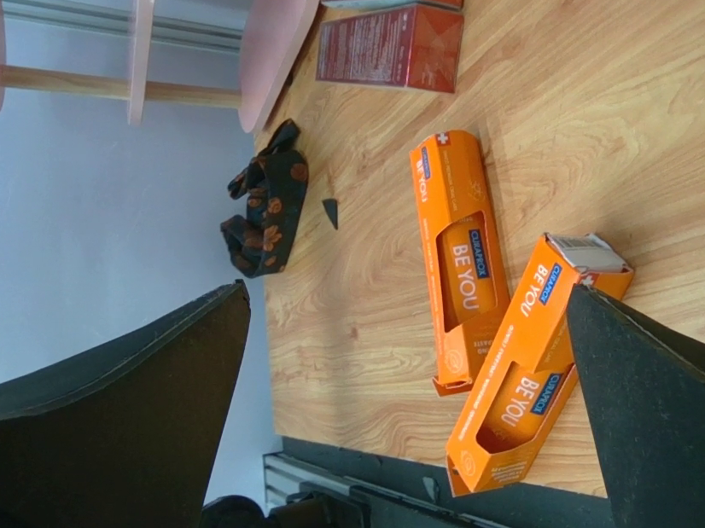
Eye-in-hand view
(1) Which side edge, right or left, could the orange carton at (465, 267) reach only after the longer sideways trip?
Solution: left
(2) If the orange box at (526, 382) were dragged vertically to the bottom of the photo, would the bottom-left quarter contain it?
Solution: no
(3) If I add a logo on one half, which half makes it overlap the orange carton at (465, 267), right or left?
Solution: right
